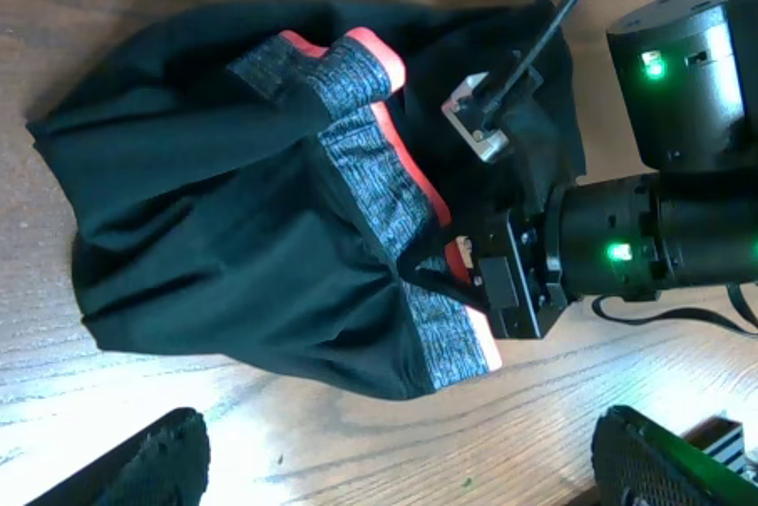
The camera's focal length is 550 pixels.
Is the fingertip distance to the black fabric at (230, 265) shorter than 20 inches? (Y/N)
Y.

